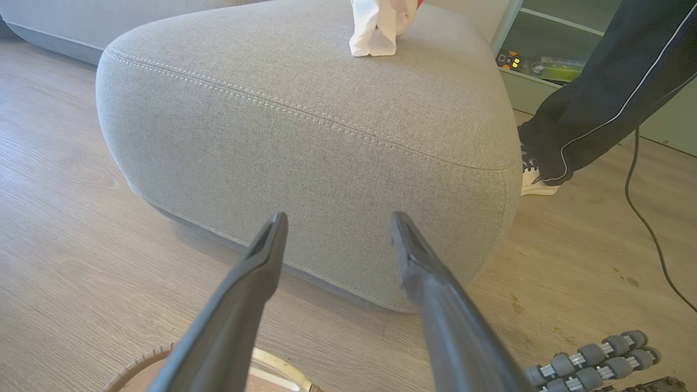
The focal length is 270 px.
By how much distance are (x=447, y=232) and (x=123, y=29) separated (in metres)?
1.042

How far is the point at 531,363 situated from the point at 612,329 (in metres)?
0.254

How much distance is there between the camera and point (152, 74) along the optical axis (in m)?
0.296

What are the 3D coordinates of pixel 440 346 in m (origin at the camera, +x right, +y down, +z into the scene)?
(0.024, 0.041, 0.068)

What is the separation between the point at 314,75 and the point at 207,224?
0.274 meters

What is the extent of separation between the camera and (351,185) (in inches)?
10.57

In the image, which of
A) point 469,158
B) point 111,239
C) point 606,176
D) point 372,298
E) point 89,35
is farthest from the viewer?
point 606,176

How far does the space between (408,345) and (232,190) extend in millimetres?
375

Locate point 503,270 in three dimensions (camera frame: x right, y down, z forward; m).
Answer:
(0.359, 0.187, 0.604)

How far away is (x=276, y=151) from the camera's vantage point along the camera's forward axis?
11.00 inches

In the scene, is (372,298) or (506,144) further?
(372,298)

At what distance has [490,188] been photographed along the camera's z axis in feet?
0.831

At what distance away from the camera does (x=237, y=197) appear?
0.333 meters

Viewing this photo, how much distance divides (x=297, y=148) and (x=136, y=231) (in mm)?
449

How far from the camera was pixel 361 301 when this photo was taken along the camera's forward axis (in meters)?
0.396

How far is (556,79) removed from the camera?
4.345ft

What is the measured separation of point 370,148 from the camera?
25.4 centimetres

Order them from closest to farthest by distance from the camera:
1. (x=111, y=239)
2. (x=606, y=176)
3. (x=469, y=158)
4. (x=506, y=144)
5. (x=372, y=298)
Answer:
(x=469, y=158)
(x=506, y=144)
(x=372, y=298)
(x=111, y=239)
(x=606, y=176)

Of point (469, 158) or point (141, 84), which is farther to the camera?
point (141, 84)

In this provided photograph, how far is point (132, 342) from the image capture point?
1.230 feet

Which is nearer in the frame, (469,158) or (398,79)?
(469,158)

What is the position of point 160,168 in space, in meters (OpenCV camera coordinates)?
(-0.252, -0.028, 0.355)

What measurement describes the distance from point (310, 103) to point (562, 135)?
2.532 feet
